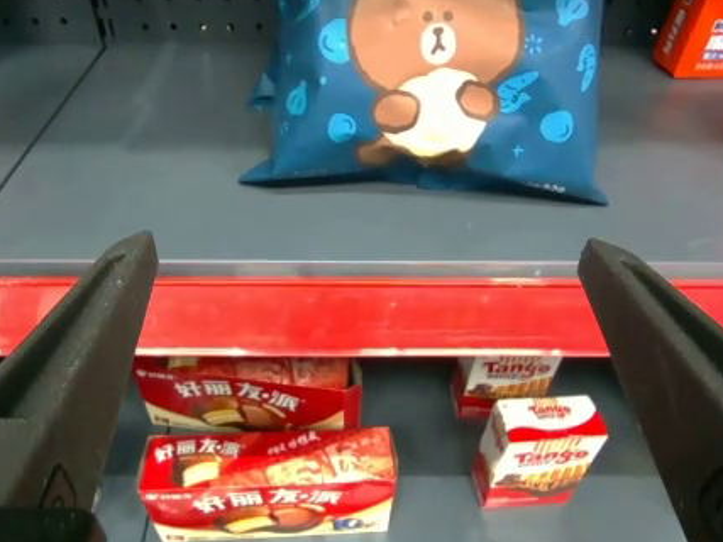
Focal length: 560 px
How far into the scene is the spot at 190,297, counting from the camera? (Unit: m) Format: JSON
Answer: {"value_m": 0.273}
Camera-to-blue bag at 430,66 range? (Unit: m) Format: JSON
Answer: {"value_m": 0.273}
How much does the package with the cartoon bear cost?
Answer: I can't tell its price from this photo.
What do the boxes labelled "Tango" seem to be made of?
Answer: They seem to be made of thin printed cardboard.
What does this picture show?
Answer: A gripper's two dark fingers reach toward store-style shelves holding a blue bag with a cartoon bear on the upper shelf and red snack boxes below.
